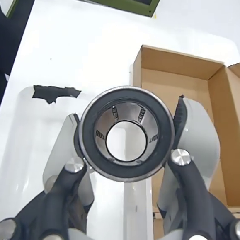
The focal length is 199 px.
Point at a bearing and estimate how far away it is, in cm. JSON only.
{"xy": [89, 139], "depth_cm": 10.3}
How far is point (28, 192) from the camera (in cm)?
31.4
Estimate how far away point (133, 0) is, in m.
0.852
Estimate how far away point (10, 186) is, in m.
0.309
